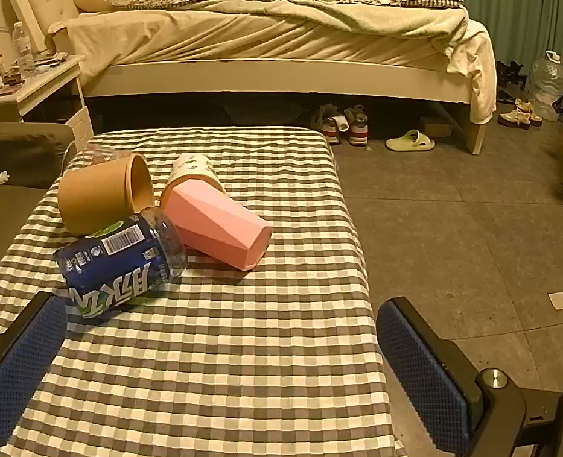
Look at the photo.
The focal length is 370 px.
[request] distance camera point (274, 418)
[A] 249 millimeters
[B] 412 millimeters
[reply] [A]
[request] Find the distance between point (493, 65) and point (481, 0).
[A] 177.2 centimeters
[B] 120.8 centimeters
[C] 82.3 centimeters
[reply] [A]
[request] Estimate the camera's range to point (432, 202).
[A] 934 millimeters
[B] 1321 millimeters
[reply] [B]
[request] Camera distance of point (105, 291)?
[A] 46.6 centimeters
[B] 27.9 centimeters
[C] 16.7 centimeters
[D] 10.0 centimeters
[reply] [B]
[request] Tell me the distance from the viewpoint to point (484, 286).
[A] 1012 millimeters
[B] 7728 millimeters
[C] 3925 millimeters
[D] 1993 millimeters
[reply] [A]
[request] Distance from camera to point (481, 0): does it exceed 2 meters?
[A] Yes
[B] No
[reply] [A]
